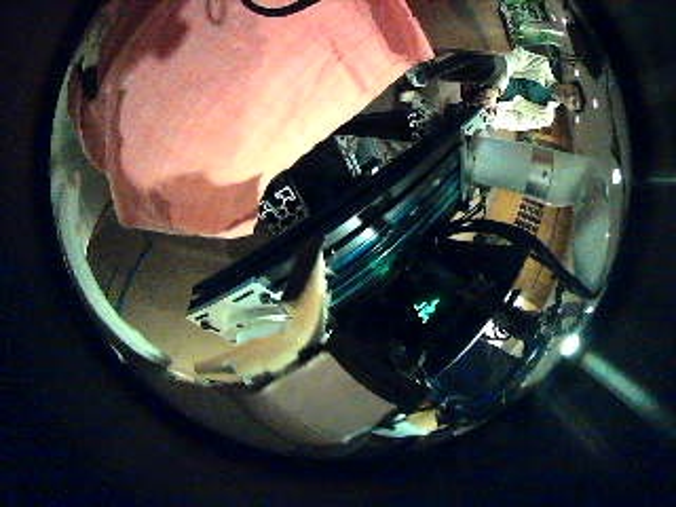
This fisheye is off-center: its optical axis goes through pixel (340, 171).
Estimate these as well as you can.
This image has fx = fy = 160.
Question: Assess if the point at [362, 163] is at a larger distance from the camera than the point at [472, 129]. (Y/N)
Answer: Y.

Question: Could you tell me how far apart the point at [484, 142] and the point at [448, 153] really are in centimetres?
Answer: The distance is about 9.8 cm.

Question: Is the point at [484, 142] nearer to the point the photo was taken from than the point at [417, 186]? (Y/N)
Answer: N.

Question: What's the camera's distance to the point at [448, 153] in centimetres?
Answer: Its depth is about 22.1 cm.

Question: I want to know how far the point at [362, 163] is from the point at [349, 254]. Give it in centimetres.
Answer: Around 45.6 cm.

